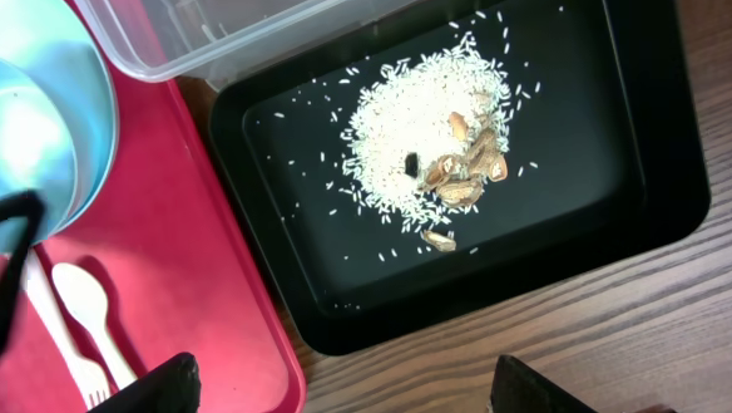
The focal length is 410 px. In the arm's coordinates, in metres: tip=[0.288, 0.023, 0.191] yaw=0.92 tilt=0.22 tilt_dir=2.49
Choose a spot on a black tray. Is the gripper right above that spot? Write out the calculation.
Black tray: at (612, 200)
Going straight down, the gripper lands at: (346, 215)
Gap right in the image ~ 0.186 m
Gap up in the image ~ 0.013 m
Image right, in the arm's axes = (cos(yaw), sin(yaw)) = (cos(0.92), sin(0.92)) = (0.606, 0.796)
Image up, in the arm's axes = (-sin(yaw), cos(yaw)) = (-0.796, 0.606)
Move = gap right * image right + gap up * image up = 0.186 * (0.606, 0.796) + 0.013 * (-0.796, 0.606) = (0.102, 0.156) m
Target = tip + move = (0.288, 0.023) + (0.102, 0.156) = (0.390, 0.179) m
Distance to move = sqrt(0.102**2 + 0.156**2) = 0.186 m
Lined up (within 0.02 m)? 0.186 >= 0.02, so no
